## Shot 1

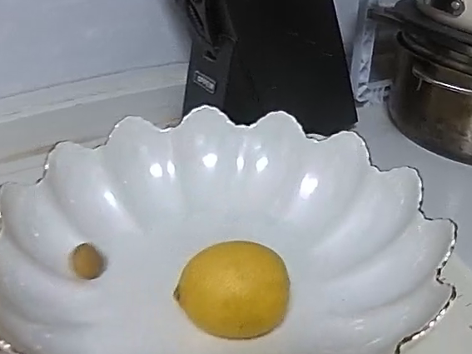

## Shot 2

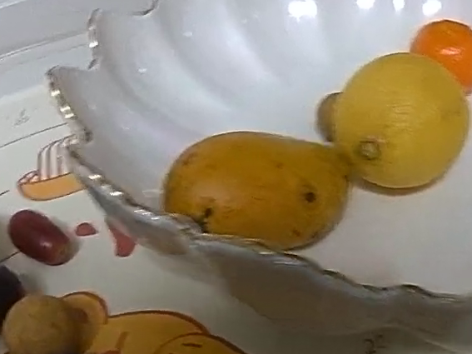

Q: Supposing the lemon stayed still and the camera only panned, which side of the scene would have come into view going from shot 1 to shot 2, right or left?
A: Left
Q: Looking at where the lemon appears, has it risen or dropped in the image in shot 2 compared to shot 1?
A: Risen
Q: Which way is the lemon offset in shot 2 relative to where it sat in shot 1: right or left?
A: Right
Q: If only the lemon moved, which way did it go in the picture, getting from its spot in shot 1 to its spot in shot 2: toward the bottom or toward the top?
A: Toward the top
